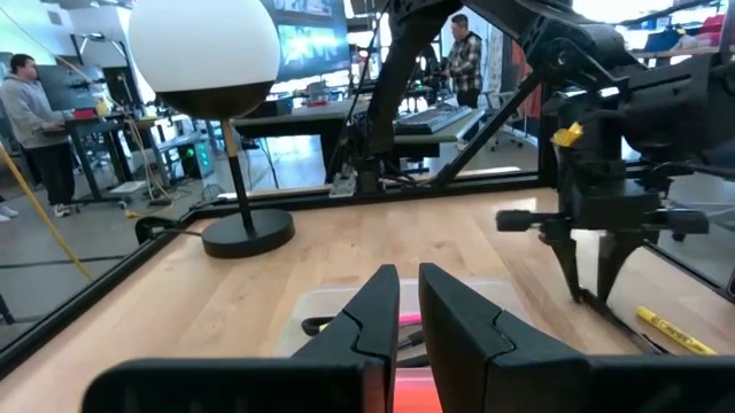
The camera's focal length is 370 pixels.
I need to point straight at the yellow highlighter. How much left/right, how much up/down? Answer: 26.0 cm to the right; 16.2 cm down
Would moving the gripper 50 cm in its pointing direction leave it still before the yellow highlighter? Write 1 for yes and 0 for no. Answer: 0
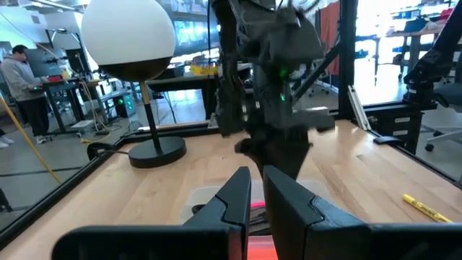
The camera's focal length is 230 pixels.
I need to point straight at the yellow highlighter. How much left/right, how much up/down? Answer: 26.7 cm to the right; 16.2 cm down
Would moving the gripper 40 cm in its pointing direction leave it still before the yellow highlighter? Write 1 for yes and 0 for no. Answer: 0
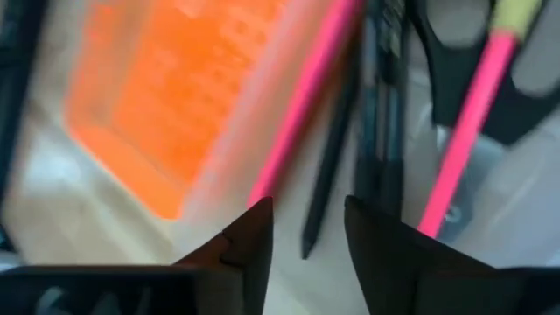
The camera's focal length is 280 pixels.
I need to point straight at the black pen located at (346, 100). How much left/right, how much up/down? Answer: 2.1 cm to the right; 3.5 cm up
Would moving the gripper 8 cm in its pointing direction leave it still before the pink pencil located at (298, 114)? Write 1 for yes and 0 for no. Answer: 0
